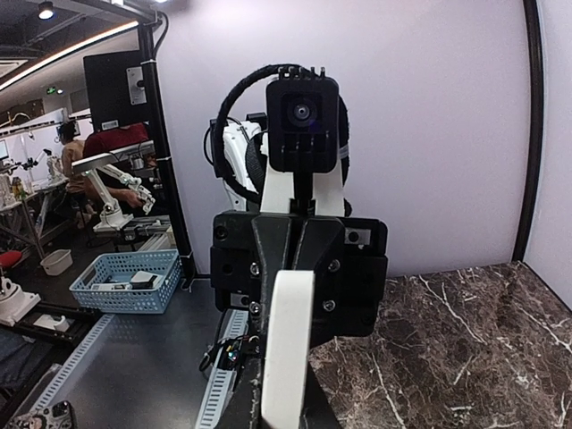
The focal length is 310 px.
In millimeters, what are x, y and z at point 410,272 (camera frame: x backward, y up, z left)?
(-819, -164, -384)

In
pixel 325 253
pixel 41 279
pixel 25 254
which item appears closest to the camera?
pixel 325 253

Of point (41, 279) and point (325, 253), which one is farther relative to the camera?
point (41, 279)

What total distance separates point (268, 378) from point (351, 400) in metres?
0.482

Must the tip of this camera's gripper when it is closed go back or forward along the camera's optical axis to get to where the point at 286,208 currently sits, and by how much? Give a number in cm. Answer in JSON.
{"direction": "forward", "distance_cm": 9.2}

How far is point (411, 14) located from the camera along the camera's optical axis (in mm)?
571

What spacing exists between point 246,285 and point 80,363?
0.637m

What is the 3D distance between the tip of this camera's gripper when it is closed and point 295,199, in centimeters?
11.0

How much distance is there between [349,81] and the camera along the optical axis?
64.9 centimetres

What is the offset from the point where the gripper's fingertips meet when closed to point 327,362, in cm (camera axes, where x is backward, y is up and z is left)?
(-44.1, -22.9, -9.5)

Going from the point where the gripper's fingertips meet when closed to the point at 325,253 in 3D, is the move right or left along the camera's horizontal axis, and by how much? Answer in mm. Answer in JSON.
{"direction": "right", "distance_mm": 21}

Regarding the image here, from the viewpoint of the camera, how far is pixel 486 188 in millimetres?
716

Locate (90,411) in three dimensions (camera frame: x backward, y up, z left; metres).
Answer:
(-0.426, -0.375, 0.357)

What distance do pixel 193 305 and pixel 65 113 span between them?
3.843 metres

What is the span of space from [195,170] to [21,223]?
2.915 m

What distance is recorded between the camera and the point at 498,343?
0.478 metres

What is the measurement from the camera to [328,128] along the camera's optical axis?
0.147 m

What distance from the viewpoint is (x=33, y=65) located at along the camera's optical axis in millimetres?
2864

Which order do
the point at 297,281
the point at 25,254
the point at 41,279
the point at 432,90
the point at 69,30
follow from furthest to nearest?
1. the point at 69,30
2. the point at 25,254
3. the point at 41,279
4. the point at 432,90
5. the point at 297,281

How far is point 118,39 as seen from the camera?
2.852m

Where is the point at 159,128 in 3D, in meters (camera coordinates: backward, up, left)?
(-0.705, 0.217, 0.295)

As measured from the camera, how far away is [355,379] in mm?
487

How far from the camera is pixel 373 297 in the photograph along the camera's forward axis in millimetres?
167

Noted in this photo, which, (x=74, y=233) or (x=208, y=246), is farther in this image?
(x=74, y=233)

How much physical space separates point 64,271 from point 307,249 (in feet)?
9.461

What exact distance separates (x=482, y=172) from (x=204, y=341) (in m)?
0.821

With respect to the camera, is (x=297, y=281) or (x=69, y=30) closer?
(x=297, y=281)
